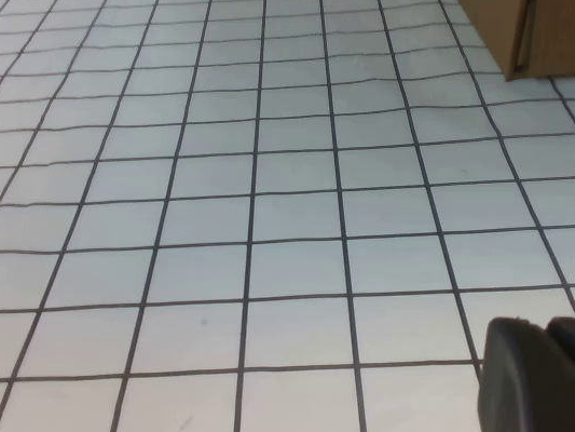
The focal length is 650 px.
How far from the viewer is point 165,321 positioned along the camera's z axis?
0.28 meters

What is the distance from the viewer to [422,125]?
377 mm

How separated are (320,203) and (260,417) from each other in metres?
0.12

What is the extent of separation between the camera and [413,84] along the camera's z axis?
0.41m

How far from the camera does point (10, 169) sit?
375 millimetres

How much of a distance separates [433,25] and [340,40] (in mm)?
67

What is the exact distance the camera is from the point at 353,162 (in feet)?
1.17

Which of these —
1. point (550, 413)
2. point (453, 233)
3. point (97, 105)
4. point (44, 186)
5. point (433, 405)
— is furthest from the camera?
point (97, 105)

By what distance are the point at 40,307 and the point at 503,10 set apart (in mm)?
310

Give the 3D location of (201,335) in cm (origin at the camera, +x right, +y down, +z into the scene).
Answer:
(-3.6, 5.0, 27.3)

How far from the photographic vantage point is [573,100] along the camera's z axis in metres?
0.38

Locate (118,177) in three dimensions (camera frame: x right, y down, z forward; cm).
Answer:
(-9.2, -2.1, 36.0)

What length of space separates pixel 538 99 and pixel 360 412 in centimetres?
23.6

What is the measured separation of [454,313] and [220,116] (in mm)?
198

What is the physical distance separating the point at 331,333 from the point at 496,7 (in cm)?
25.4

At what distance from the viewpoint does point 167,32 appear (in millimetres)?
493

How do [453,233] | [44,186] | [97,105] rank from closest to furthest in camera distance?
[453,233], [44,186], [97,105]

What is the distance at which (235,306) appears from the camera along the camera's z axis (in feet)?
0.93

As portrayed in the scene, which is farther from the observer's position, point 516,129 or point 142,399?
point 516,129

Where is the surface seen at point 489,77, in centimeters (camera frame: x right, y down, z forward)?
(12.5, -8.6, 41.1)

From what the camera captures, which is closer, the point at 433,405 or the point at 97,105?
the point at 433,405

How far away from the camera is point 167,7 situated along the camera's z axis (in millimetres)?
530
